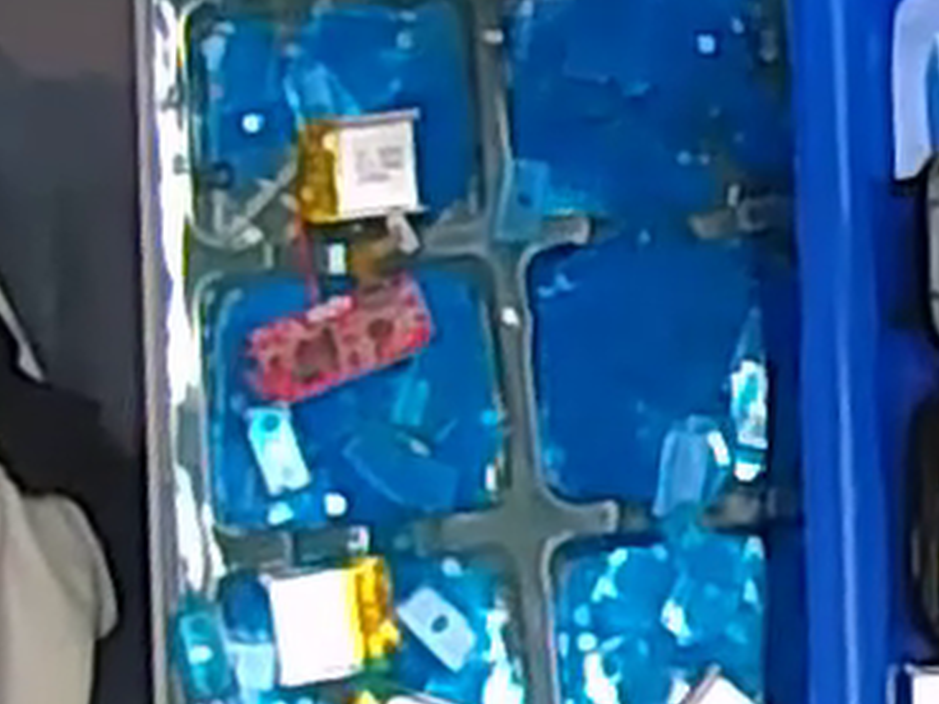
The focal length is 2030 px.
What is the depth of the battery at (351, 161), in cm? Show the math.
Edges: (296, 170), (419, 170)
True size ≈ 2.1 cm
Apparent size = 419 - 296 = 123 px
Distance = focal length · true size / apparent size = 2030 · 2.1 / 123 = 34.7 cm
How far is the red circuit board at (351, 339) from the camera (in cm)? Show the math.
Edges: (246, 379), (429, 306)
True size ≈ 3.3 cm
Apparent size = √((429 - 246)² + (379 - 306)²) = 197 px
Distance = focal length · true size / apparent size = 2030 · 3.3 / 197 = 34.0 cm
